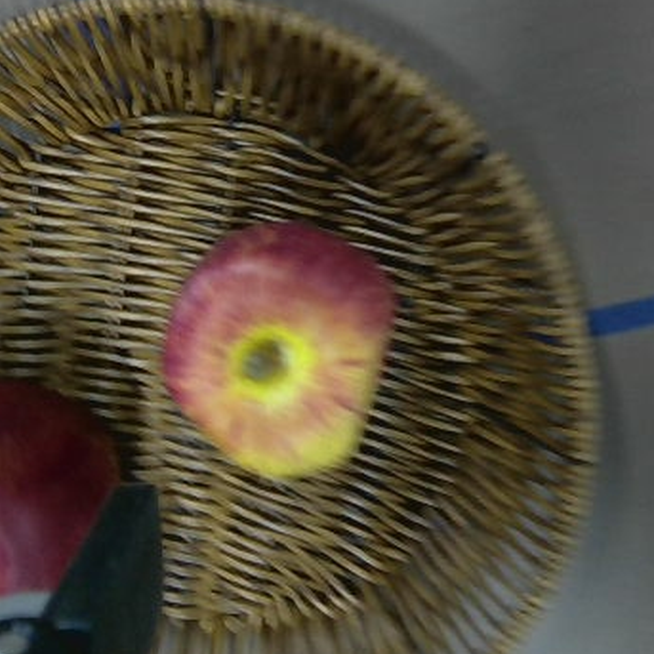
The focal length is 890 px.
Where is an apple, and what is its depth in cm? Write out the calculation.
Location: (281, 325)
Edges: (241, 465), (309, 225)
Span in the image = √((309 - 241)² + (465 - 225)²) = 249 px
True span ≈ 7.4 cm
Depth = focal length · true span / span in the image = 890 · 7.4 / 249 = 26.4 cm
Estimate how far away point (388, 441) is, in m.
0.315
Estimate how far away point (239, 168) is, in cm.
30.0
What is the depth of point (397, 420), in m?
0.314
